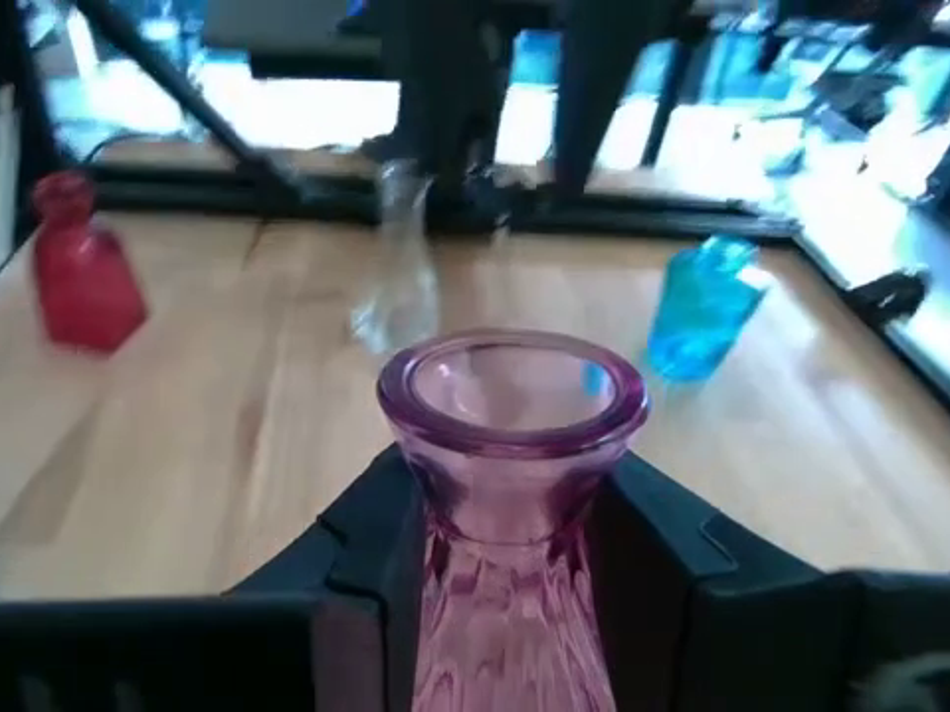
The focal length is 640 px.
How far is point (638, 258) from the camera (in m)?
0.619
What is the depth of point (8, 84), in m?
0.513
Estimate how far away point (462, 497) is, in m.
0.085
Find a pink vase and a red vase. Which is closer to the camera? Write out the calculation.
Pink vase: at (515, 408), depth: about 10.4 cm
Red vase: at (84, 277), depth: about 41.7 cm
Compare the depths: 10.4 < 41.7
Closer to the camera: pink vase
